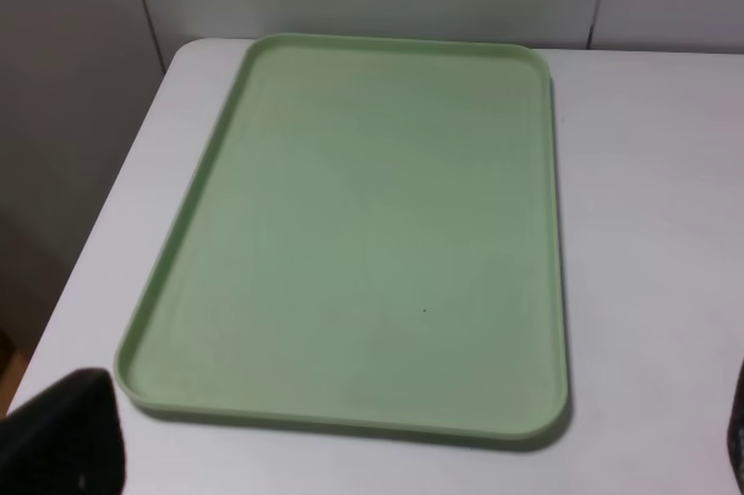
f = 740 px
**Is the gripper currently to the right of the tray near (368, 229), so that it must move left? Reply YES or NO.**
YES

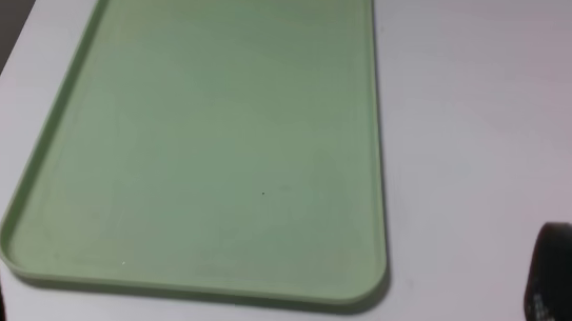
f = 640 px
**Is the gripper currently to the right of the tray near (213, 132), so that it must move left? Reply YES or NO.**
YES

